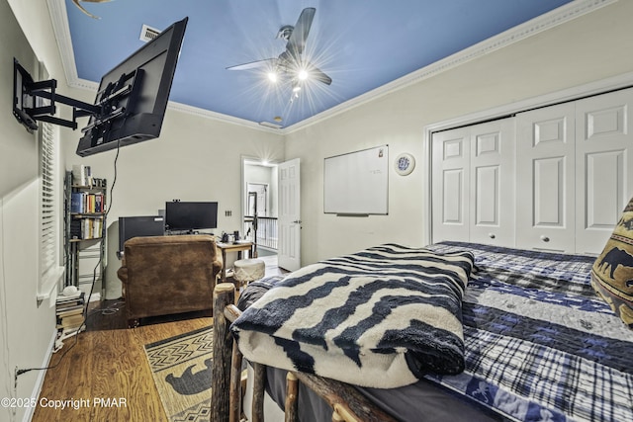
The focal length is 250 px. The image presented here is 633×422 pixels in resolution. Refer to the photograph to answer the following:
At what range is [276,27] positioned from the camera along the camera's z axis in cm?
222

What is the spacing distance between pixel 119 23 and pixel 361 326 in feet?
10.2

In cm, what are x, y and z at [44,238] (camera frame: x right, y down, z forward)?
(-204, 21, 191)

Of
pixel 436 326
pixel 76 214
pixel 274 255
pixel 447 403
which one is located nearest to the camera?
pixel 447 403

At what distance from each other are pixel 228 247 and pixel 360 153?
7.56 ft

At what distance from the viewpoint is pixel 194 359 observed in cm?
200

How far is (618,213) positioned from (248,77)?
3632mm

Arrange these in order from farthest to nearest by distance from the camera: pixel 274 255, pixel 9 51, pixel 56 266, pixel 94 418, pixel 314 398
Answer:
pixel 274 255 → pixel 56 266 → pixel 94 418 → pixel 9 51 → pixel 314 398

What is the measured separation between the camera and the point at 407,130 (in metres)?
3.14

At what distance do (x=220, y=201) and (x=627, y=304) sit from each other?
4.44 m

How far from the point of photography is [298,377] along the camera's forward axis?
2.31 feet

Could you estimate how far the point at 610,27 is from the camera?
188 cm

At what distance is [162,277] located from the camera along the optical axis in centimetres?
252

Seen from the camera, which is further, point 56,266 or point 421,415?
point 56,266

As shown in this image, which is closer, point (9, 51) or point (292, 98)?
point (9, 51)

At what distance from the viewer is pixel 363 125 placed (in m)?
3.68

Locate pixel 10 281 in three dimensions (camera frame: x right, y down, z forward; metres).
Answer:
(-1.41, 0.32, 1.18)

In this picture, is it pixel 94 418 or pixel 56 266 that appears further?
pixel 56 266

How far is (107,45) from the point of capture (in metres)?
2.52

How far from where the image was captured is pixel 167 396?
1602 millimetres

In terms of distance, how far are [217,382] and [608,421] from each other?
1166mm

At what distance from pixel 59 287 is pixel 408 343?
3.52m

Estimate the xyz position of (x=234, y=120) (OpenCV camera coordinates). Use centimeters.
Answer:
(-143, -159, 445)
